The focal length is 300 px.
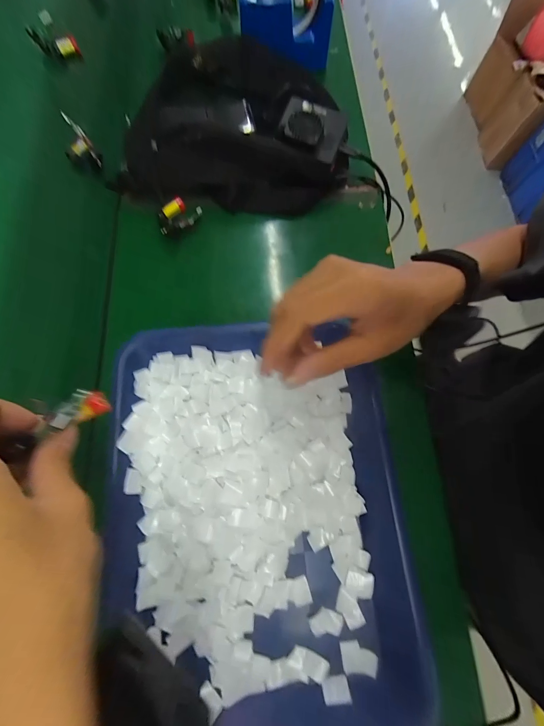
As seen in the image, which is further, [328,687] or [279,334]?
[328,687]

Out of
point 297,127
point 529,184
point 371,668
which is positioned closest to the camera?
point 371,668

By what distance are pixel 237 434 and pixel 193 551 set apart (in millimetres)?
105

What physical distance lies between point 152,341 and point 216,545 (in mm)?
196

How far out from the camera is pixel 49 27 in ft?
1.451

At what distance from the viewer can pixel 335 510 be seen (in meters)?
0.281

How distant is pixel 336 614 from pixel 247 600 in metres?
0.077

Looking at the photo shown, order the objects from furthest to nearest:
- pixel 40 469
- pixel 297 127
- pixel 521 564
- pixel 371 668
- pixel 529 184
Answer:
pixel 529 184 > pixel 297 127 > pixel 371 668 > pixel 521 564 > pixel 40 469

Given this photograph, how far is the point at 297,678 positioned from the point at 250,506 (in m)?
0.136

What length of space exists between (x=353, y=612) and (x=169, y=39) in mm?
756

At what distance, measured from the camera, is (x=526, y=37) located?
1437 mm

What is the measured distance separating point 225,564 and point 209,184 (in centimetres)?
41.5

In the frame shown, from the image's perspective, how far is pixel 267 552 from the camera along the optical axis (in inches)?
10.48

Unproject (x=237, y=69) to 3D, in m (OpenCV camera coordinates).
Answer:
(-0.047, -0.396, 0.405)

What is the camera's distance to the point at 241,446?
0.924 feet

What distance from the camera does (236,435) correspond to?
0.934 feet

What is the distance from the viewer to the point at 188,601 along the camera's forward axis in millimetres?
255

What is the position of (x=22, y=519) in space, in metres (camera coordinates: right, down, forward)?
(-0.104, 0.065, 0.125)

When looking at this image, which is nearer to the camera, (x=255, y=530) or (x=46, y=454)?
(x=46, y=454)

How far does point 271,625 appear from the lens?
0.255m

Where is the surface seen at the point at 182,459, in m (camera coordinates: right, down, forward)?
(-0.082, 0.088, 0.274)

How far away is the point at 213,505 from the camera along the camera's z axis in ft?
0.876

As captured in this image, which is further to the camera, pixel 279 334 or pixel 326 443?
pixel 326 443
